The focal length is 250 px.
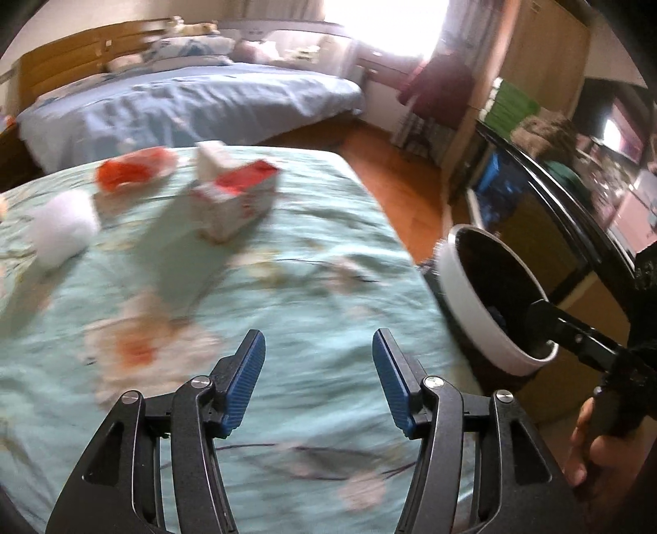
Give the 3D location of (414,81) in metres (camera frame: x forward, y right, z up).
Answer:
(1.479, 0.772, 1.482)

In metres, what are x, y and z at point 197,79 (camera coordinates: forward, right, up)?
(0.504, -0.334, 0.537)

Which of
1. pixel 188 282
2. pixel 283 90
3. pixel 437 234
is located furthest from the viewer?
pixel 437 234

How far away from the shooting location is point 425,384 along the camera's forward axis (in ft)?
0.24

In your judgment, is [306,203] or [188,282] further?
[306,203]

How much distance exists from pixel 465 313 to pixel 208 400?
0.21m

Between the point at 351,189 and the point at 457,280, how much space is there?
18.1cm

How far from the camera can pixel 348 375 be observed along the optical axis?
16.2cm

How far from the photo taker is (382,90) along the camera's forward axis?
79.15 inches

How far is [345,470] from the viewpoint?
11.7 cm

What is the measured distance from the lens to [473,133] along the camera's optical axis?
1255 millimetres

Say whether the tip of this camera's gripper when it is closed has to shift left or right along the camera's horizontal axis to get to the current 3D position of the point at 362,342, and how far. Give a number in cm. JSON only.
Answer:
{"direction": "right", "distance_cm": 3.4}

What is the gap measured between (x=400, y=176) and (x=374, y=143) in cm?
60.7

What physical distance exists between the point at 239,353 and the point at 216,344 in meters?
0.07

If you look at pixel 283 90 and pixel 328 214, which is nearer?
pixel 328 214

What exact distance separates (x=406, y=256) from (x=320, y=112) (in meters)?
1.08

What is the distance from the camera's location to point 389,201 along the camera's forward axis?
1.36m

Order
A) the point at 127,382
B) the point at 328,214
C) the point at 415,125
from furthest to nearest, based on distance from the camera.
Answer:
the point at 415,125 → the point at 328,214 → the point at 127,382

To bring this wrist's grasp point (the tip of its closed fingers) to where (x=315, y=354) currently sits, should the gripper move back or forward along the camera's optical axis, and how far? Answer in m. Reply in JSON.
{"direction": "forward", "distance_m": 0.037}

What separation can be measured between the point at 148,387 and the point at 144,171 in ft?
0.79

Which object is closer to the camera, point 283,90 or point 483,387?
point 483,387

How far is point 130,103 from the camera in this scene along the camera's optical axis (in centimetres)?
34.1

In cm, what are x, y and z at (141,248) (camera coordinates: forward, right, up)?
(19.0, -15.9, 2.0)

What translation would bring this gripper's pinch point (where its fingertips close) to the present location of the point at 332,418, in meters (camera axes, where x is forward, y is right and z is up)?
(0.009, 0.010, -0.058)

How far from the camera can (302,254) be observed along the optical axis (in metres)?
0.23

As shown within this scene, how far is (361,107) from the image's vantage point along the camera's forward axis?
62.85 inches

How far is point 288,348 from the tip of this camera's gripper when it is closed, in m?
0.04
